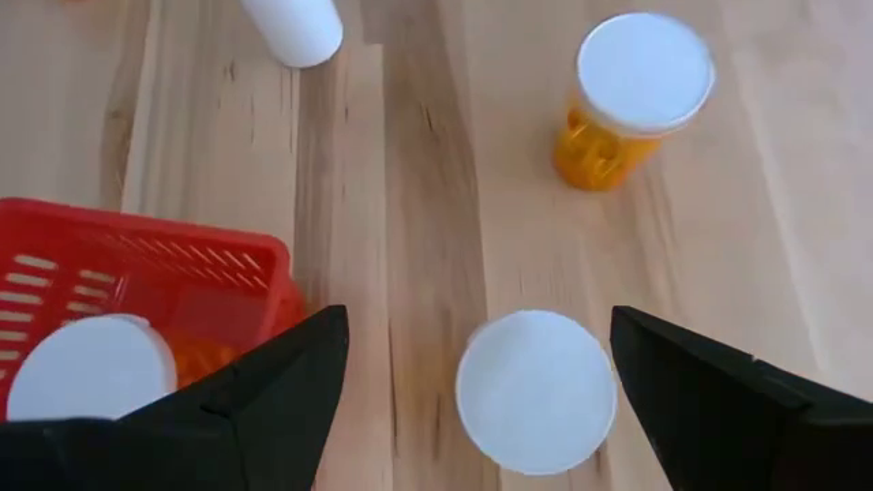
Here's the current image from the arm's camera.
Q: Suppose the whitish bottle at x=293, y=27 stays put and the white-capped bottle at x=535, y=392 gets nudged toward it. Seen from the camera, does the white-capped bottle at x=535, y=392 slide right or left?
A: left
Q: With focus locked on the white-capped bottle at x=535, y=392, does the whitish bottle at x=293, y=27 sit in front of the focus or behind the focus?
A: behind the focus
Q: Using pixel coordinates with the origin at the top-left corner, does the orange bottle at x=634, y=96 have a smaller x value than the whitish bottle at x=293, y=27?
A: no
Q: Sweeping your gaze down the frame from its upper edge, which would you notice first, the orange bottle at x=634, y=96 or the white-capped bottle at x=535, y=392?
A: the orange bottle
